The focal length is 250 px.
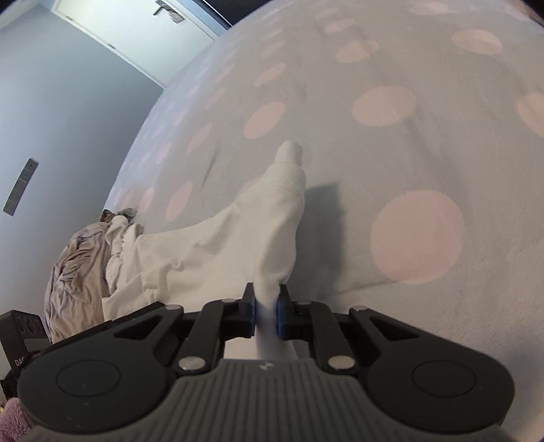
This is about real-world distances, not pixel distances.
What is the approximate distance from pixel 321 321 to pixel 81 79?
259.5 cm

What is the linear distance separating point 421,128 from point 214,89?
0.570 m

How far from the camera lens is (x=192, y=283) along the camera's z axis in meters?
0.227

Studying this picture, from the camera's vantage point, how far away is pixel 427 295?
0.460 ft

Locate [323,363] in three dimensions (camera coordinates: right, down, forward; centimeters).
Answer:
(1.4, 3.4, 5.7)

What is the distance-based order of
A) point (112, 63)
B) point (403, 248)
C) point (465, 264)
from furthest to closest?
point (112, 63) > point (403, 248) > point (465, 264)

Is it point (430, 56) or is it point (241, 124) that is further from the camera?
point (241, 124)

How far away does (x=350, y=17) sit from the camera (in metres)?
0.366

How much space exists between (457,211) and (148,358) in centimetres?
19.6

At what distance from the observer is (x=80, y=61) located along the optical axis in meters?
1.490

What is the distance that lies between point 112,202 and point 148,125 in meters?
0.454

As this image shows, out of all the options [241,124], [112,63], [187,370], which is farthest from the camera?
[112,63]

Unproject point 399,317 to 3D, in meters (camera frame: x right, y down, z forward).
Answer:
(0.087, 0.059, 0.146)

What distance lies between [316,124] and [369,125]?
7.0cm

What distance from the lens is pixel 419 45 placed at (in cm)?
22.7

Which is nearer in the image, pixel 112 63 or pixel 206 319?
pixel 206 319

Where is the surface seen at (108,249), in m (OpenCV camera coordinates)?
(-0.309, 0.041, 0.425)

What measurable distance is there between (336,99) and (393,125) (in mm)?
98

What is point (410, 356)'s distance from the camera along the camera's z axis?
0.177 ft

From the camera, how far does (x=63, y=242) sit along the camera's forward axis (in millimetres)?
1315

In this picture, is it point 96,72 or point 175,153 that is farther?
point 96,72

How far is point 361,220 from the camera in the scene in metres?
0.195

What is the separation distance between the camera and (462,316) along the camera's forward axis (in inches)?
4.67
